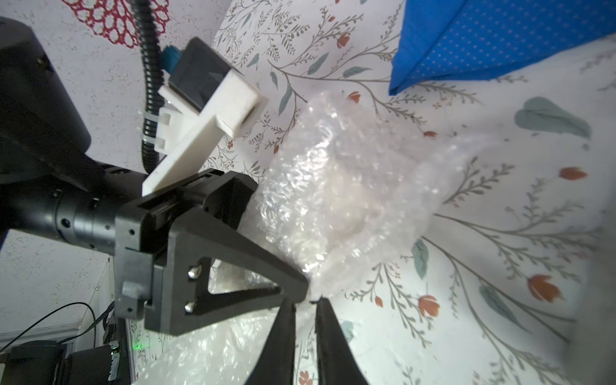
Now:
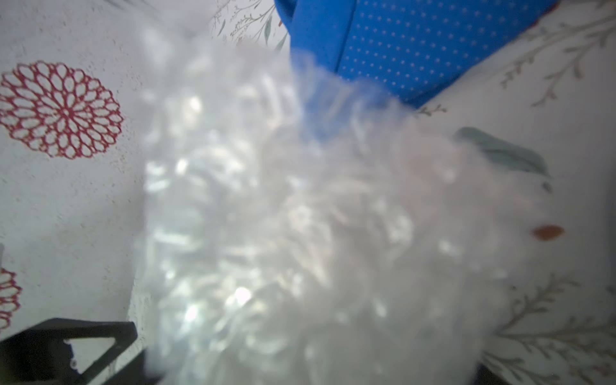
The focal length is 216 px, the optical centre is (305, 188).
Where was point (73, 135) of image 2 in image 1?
[119, 18]
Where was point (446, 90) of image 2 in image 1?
[532, 66]
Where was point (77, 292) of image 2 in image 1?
hidden
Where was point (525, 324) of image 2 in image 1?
[537, 228]
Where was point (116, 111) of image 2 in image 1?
[164, 8]
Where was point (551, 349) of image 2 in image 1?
[550, 243]
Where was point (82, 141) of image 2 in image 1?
[126, 28]
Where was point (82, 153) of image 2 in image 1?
[124, 41]
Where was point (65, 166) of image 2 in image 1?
[106, 49]
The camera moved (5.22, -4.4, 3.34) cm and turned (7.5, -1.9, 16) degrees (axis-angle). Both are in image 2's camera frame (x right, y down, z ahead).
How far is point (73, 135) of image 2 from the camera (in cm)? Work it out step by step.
In image 1: (119, 18)
Lens distortion: small, but non-square pixels can throw off triangulation
Depth by eye ≈ 43.9 cm
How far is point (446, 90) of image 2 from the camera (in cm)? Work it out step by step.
In image 1: (532, 66)
Lens distortion: small, but non-square pixels can throw off triangulation
Depth by eye ≈ 10.1 cm
